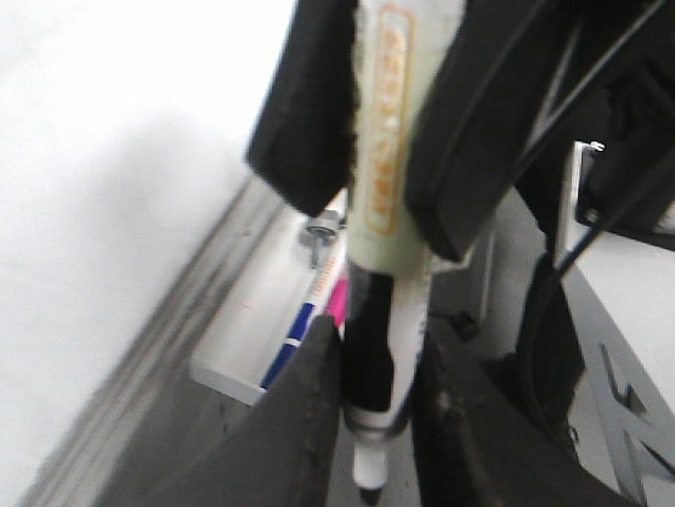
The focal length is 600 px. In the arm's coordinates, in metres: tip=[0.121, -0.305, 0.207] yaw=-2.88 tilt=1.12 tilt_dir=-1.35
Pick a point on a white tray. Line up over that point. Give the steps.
White tray: at (237, 362)
Going straight down, the gripper lands at: (380, 361)
Offset right in the picture ≈ -0.059 m
Offset up in the picture ≈ 0.128 m
Picture right, in the arm's axes = (cos(yaw), sin(yaw)) = (cos(-2.88), sin(-2.88)) = (-0.966, -0.259)
Picture up, in the arm's axes = (-sin(yaw), cos(yaw)) = (0.259, -0.966)
Move = offset right × picture right + offset up × picture up = -0.059 × (-0.966, -0.259) + 0.128 × (0.259, -0.966) = (0.090, -0.108) m
Goal = tip + move = (0.121, -0.305) + (0.090, -0.108) = (0.211, -0.413) m
Length of the move = √(0.090² + (-0.108)²) = 0.141 m
Lined up to begin with (within 0.02 m)? 0.141 ≥ 0.02, so no
